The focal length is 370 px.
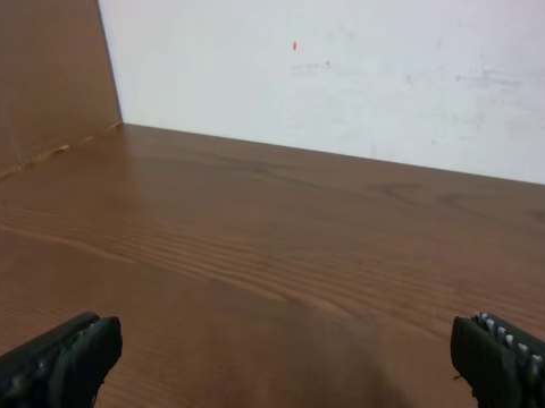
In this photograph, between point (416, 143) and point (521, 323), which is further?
point (416, 143)

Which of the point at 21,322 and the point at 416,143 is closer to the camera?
the point at 21,322

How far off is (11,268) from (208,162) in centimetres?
29.6

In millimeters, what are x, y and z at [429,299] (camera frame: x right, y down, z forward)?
(147, 90, 337)

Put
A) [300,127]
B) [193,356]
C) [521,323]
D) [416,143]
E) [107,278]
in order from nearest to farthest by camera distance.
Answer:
[193,356], [521,323], [107,278], [416,143], [300,127]

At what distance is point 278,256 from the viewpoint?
0.392m

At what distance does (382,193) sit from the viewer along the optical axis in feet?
1.670

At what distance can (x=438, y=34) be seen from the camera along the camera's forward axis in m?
0.494

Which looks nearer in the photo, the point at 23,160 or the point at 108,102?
the point at 23,160

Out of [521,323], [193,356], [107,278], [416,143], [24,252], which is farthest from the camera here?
[416,143]

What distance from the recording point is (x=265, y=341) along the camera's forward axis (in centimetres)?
29.9

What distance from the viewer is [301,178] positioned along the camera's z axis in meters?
0.546

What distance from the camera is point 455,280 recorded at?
1.173 feet

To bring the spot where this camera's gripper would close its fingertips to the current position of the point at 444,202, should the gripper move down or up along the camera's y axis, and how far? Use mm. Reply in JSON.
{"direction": "up", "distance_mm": 36}

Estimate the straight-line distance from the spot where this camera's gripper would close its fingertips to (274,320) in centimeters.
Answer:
23.2

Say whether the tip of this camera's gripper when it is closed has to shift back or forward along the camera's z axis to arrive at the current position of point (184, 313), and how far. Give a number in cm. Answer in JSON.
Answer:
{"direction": "forward", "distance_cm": 23.0}

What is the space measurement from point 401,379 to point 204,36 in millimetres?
568

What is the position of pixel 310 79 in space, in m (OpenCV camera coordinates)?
(0.061, -0.197, 0.584)

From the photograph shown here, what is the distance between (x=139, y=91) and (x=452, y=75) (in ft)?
1.777

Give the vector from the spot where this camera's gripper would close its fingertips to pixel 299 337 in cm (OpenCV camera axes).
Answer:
(1.9, 7.6, 20.7)

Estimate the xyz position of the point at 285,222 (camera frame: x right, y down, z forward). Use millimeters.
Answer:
(16, 23, 447)

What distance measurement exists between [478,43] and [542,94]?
113mm

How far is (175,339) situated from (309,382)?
0.370 ft

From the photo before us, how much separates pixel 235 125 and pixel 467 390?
53.5cm

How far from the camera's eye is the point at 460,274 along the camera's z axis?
1.200ft

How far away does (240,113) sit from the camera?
0.654m

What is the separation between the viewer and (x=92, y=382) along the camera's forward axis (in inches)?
3.58
